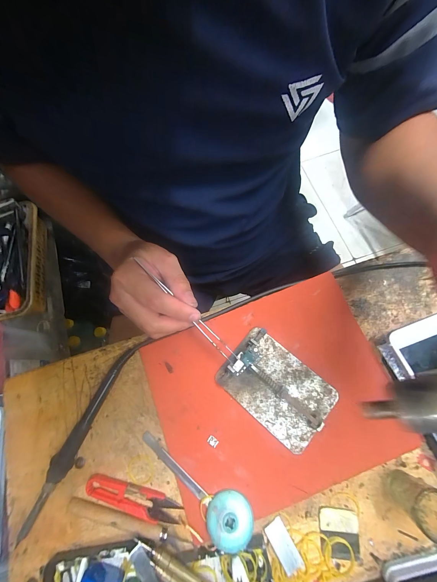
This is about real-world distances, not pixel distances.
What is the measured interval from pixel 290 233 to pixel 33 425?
45.8 centimetres

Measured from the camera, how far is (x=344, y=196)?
107.7 cm

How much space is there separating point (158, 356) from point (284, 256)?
283 millimetres

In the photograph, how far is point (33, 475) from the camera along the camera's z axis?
25.1 centimetres

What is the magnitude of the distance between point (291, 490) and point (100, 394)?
22.8cm

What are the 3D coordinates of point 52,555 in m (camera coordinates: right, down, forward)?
(-0.165, 0.264, 0.229)

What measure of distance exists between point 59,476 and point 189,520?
14.2 centimetres

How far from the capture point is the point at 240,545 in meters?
0.211

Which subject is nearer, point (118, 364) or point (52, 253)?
point (118, 364)

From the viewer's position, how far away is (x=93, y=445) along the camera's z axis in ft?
0.848

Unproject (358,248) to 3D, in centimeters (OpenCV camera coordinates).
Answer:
(62.4, -18.8, 102.1)

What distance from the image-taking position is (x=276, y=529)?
0.737ft

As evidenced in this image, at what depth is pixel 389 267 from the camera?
0.963 feet

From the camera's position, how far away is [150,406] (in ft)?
0.878

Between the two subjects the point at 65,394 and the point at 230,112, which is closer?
the point at 230,112

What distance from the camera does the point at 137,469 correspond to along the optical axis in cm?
24.9

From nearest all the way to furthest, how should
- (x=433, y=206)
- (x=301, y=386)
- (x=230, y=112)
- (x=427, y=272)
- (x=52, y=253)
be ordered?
(x=433, y=206) → (x=230, y=112) → (x=301, y=386) → (x=427, y=272) → (x=52, y=253)

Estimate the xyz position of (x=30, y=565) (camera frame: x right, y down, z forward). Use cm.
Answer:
(-18.7, 27.4, 22.9)

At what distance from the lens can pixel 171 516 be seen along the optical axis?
23.5cm

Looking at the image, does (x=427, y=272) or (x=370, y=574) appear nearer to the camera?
(x=370, y=574)

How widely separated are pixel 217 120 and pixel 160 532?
39.7cm

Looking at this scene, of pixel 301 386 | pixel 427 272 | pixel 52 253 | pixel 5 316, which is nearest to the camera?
pixel 301 386

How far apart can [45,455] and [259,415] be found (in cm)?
24.3
